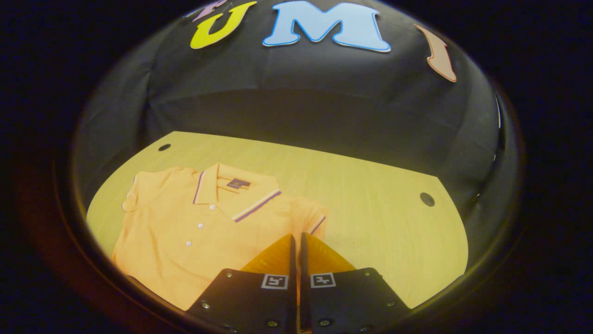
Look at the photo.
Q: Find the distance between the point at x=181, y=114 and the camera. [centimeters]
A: Close to 43.3cm.
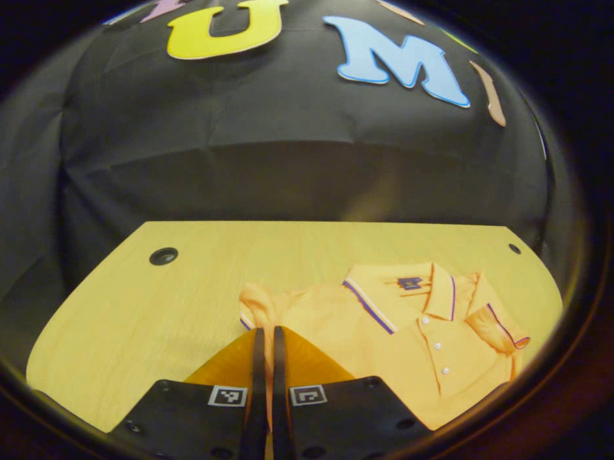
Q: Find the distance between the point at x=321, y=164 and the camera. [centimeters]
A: Close to 41.3cm.
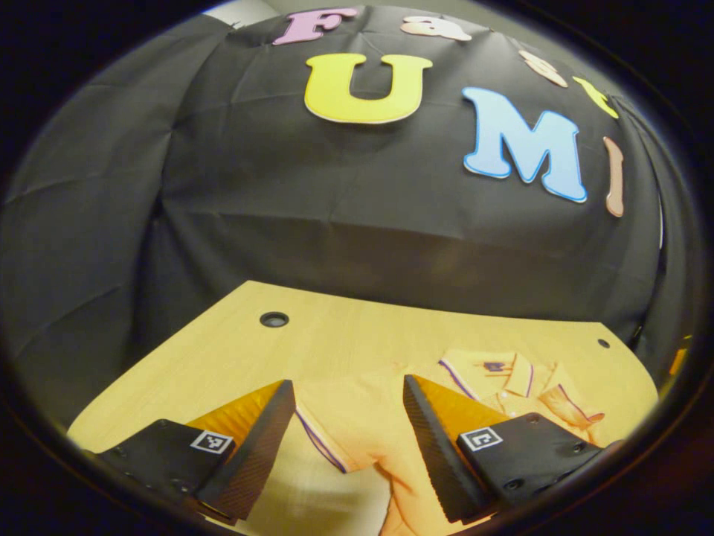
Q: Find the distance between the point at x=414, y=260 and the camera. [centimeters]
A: Close to 52.9cm.
